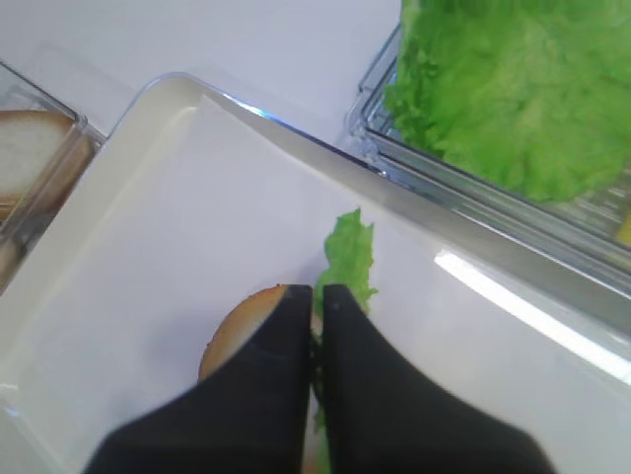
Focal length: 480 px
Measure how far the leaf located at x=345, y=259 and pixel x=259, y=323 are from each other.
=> 98 mm
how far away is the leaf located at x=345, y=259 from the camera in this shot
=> 164 mm
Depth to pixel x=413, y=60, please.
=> 195 mm
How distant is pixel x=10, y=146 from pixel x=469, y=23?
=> 300 mm
